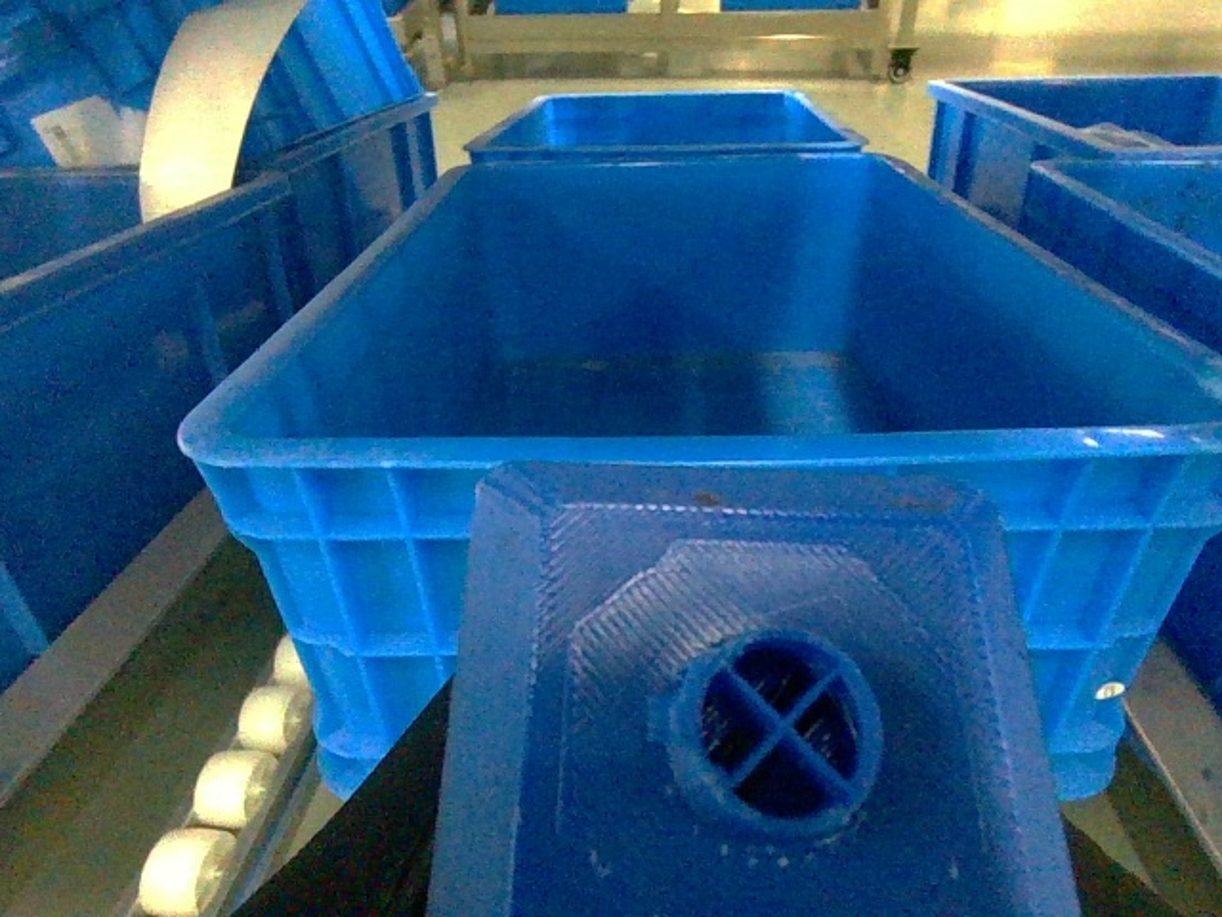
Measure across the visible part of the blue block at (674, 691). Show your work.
Real size ≈ 4.7 cm
Edge pixels: (455, 691), (1032, 691)
Size in pixels = 1032 − 455 = 577 px
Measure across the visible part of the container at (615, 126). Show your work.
Real size ≈ 32.1 cm
Edge pixels: (489, 131), (832, 120)
Size in pixels = √((832 − 489)² + (131 − 120)²) = 343 px
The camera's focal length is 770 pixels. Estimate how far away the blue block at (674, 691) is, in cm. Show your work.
Depth = focal length × real size / size in pixels = 770 × 4.7 / 577 = 6.3 cm
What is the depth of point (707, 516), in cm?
6.3
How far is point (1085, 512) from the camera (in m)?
0.216
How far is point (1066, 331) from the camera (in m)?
0.311
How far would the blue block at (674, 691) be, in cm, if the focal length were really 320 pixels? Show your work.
Depth = focal length × real size / size in pixels = 320 × 4.7 / 577 = 2.6 cm
